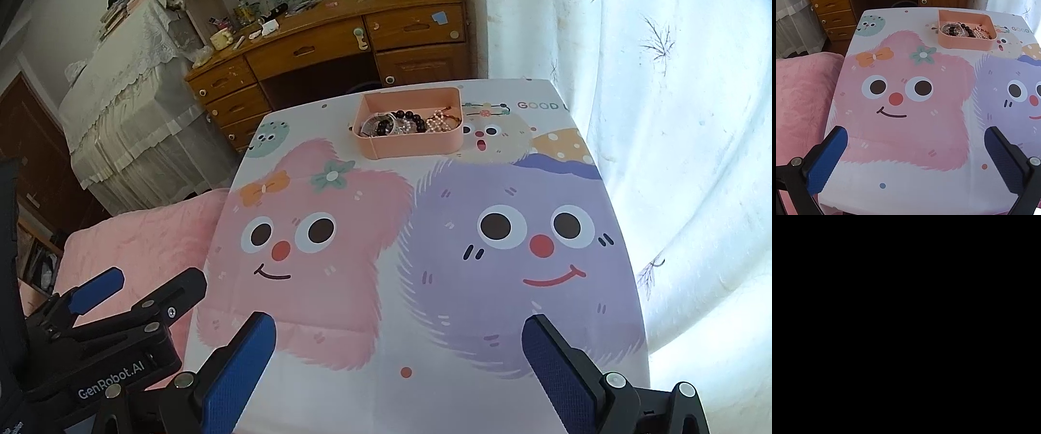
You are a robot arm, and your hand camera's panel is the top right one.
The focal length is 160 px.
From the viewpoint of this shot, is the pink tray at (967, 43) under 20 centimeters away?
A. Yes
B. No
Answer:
B. No
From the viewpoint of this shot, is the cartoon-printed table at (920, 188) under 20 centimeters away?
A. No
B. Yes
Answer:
A. No
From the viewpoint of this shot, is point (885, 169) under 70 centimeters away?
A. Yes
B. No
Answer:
A. Yes
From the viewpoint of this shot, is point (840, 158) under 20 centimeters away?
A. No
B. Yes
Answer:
A. No
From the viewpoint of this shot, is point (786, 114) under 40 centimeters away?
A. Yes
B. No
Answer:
B. No
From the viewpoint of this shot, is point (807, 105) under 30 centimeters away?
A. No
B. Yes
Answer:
A. No
